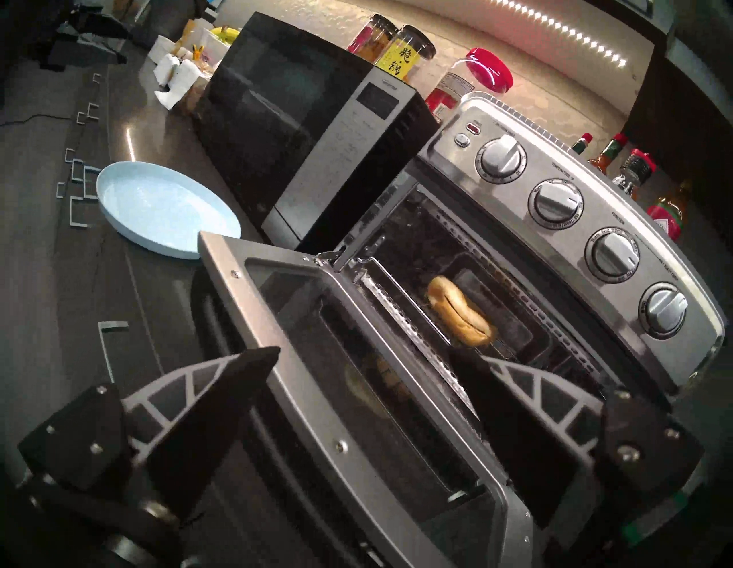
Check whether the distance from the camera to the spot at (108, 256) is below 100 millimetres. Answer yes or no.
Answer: No
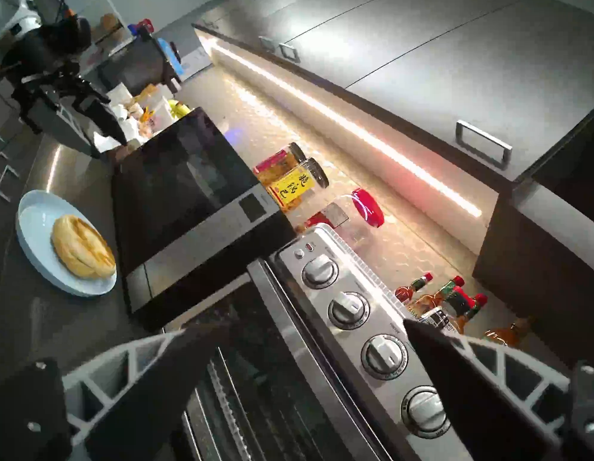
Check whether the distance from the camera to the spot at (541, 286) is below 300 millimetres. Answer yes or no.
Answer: No
